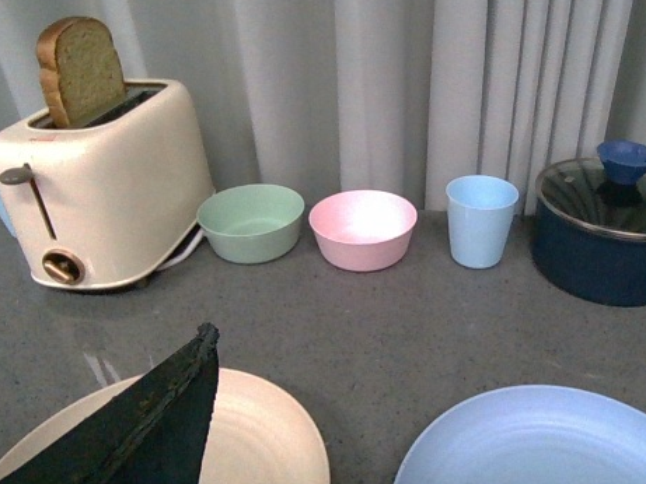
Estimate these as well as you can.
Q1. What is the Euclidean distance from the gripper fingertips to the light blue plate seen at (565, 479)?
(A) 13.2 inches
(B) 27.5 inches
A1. A

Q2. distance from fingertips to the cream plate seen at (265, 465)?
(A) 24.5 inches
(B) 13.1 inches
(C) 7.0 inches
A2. B

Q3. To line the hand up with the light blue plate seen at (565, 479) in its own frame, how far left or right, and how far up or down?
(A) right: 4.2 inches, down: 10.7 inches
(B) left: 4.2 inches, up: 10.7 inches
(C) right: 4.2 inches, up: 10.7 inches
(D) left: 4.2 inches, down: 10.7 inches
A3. A

